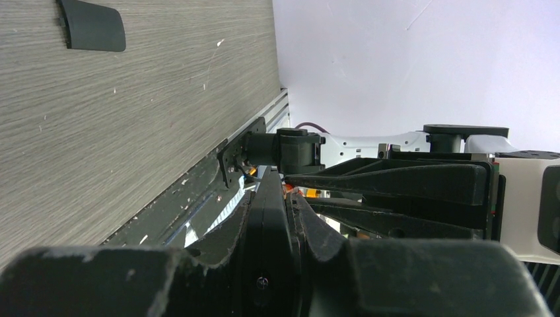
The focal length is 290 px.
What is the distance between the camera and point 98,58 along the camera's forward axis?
25.7 cm

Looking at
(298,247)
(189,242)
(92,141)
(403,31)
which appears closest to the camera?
(298,247)

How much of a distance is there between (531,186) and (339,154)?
335mm

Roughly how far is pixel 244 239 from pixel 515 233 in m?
0.166

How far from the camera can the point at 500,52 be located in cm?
61.5

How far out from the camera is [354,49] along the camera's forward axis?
2.279 feet

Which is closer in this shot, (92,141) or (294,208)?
(294,208)

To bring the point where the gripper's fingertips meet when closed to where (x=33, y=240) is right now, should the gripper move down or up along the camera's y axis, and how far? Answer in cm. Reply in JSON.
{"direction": "down", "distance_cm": 4.3}

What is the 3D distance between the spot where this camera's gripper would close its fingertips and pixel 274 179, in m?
0.020

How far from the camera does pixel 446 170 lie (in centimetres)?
16.6

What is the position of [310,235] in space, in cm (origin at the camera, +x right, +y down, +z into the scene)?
(0.9, 2.2, 8.3)

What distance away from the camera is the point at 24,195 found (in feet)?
0.682

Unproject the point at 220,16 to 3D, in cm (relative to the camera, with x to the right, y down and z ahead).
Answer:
(-9.5, -22.7, 45.2)

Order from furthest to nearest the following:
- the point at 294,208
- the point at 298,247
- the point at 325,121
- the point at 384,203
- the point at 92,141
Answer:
1. the point at 325,121
2. the point at 92,141
3. the point at 384,203
4. the point at 294,208
5. the point at 298,247

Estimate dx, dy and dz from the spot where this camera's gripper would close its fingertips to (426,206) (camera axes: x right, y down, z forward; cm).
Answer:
(9.6, 1.2, 3.1)

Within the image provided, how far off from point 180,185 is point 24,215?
181 mm

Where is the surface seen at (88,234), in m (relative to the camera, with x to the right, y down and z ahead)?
(-0.174, 0.069, 0.257)

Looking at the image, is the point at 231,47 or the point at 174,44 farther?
the point at 231,47

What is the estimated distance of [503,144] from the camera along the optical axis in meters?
0.393

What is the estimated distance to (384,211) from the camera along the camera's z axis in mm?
184

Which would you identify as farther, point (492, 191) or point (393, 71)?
point (393, 71)

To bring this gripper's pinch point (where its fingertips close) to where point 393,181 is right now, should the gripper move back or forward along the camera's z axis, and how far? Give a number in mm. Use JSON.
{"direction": "forward", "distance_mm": 32}

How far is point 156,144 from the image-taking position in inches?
13.16

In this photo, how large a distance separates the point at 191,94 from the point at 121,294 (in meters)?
0.392

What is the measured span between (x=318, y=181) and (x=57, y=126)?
212 millimetres

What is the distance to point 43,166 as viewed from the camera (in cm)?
21.8

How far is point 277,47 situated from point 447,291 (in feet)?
2.544
